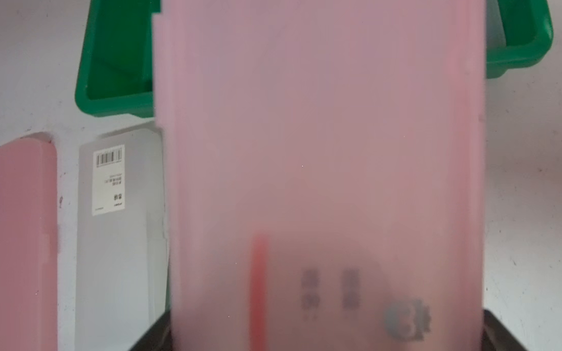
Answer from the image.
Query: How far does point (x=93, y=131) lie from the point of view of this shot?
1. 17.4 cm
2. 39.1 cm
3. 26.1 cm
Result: 2
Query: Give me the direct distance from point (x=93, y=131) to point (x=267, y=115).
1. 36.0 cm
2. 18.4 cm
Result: 1
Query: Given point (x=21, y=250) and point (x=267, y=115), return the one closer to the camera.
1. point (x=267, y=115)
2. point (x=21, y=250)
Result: 1
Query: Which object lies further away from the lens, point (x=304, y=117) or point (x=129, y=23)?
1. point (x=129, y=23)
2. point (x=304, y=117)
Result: 1
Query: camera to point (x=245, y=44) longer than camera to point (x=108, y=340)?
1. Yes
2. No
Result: 2
